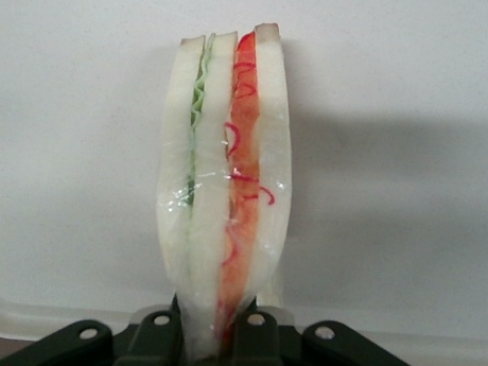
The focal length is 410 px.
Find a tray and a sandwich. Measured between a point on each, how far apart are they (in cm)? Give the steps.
Tray: at (439, 108), depth ≈ 21.9 cm
Sandwich: at (227, 183), depth ≈ 14.3 cm
Gap in the image plane ≈ 11.4 cm
Depth gap = 21.9 − 14.3 = 7.6 cm
Total distance = √(gap in the image plane² + depth gap²) = √(11.4² + 7.6²) = 13.7 cm
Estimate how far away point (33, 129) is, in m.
0.24
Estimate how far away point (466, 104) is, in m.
0.22
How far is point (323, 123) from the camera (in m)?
0.23
